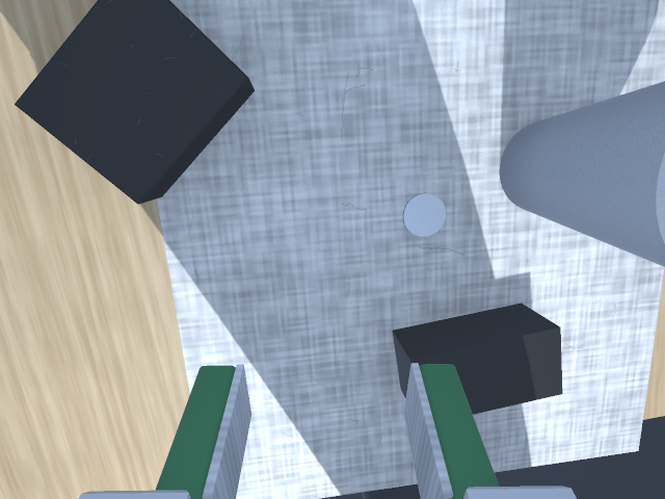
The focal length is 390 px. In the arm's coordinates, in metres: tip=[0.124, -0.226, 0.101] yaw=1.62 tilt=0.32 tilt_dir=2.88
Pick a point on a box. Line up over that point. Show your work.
Box: at (136, 94)
Going straight down, the gripper lands at: (309, 284)
Error right in the picture ≈ -0.068 m
Error up in the picture ≈ 0.091 m
Picture right, in the arm's axes = (cos(yaw), sin(yaw)) = (cos(1.62), sin(1.62)) = (-0.049, 0.999)
Picture up, in the arm's axes = (-sin(yaw), cos(yaw)) = (-0.999, -0.049)
Move = error right × picture right + error up × picture up = -0.068 × (-0.049, 0.999) + 0.091 × (-0.999, -0.049) = (-0.088, -0.072) m
Goal = tip + move = (0.124, -0.226) + (-0.088, -0.072) = (0.036, -0.298) m
Distance to move = √((-0.088)² + (-0.072)²) = 0.114 m
Lined up before moving (within 0.02 m)? 0.114 ≥ 0.02, so no
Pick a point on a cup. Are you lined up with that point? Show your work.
Cup: at (596, 171)
Going straight down, the gripper lands at: (309, 284)
Error right in the picture ≈ 0.096 m
Error up in the picture ≈ 0.062 m
Picture right, in the arm's axes = (cos(yaw), sin(yaw)) = (cos(1.62), sin(1.62)) = (-0.049, 0.999)
Picture up, in the arm's axes = (-sin(yaw), cos(yaw)) = (-0.999, -0.049)
Move = error right × picture right + error up × picture up = 0.096 × (-0.049, 0.999) + 0.062 × (-0.999, -0.049) = (-0.067, 0.093) m
Goal = tip + move = (0.124, -0.226) + (-0.067, 0.093) = (0.057, -0.133) m
Distance to move = √((-0.067)² + 0.093²) = 0.115 m
Lined up (within 0.02 m)? 0.115 ≥ 0.02, so no
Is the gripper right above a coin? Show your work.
Coin: at (424, 214)
Going straight down, the gripper lands at: (309, 284)
Error right in the picture ≈ 0.063 m
Error up in the picture ≈ 0.037 m
Picture right, in the arm's axes = (cos(yaw), sin(yaw)) = (cos(1.62), sin(1.62)) = (-0.049, 0.999)
Picture up, in the arm's axes = (-sin(yaw), cos(yaw)) = (-0.999, -0.049)
Move = error right × picture right + error up × picture up = 0.063 × (-0.049, 0.999) + 0.037 × (-0.999, -0.049) = (-0.040, 0.061) m
Goal = tip + move = (0.124, -0.226) + (-0.040, 0.061) = (0.084, -0.165) m
Distance to move = √((-0.040)² + 0.061²) = 0.073 m
Lined up (within 0.02 m)? 0.073 ≥ 0.02, so no
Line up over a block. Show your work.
Block: at (488, 355)
Going straight down, the gripper lands at: (309, 284)
Error right in the picture ≈ 0.089 m
Error up in the picture ≈ -0.030 m
Picture right, in the arm's axes = (cos(yaw), sin(yaw)) = (cos(1.62), sin(1.62)) = (-0.049, 0.999)
Picture up, in the arm's axes = (-sin(yaw), cos(yaw)) = (-0.999, -0.049)
Move = error right × picture right + error up × picture up = 0.089 × (-0.049, 0.999) + (-0.030) × (-0.999, -0.049) = (0.026, 0.090) m
Goal = tip + move = (0.124, -0.226) + (0.026, 0.090) = (0.150, -0.136) m
Distance to move = √(0.026² + 0.090²) = 0.094 m
Lined up before moving (within 0.02 m)? 0.094 ≥ 0.02, so no
